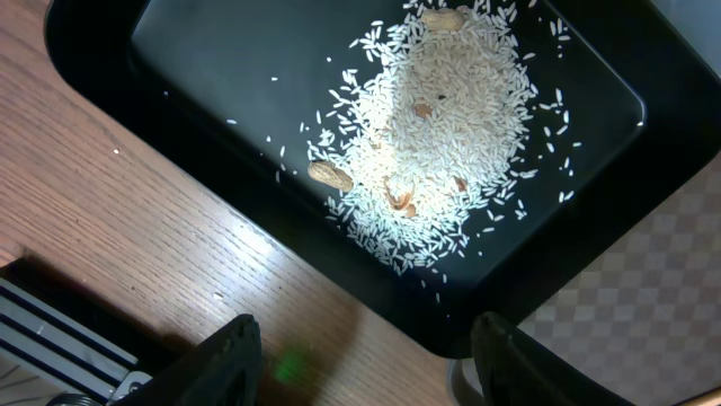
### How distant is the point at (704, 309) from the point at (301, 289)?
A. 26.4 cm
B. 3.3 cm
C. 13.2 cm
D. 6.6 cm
A. 26.4 cm

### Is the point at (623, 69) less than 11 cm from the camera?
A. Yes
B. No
B. No

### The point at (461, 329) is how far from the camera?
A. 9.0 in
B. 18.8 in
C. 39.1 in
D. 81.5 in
A. 9.0 in

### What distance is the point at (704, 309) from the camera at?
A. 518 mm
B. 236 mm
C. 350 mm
B. 236 mm

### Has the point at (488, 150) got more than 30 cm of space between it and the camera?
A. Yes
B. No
B. No

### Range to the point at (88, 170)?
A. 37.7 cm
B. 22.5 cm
B. 22.5 cm

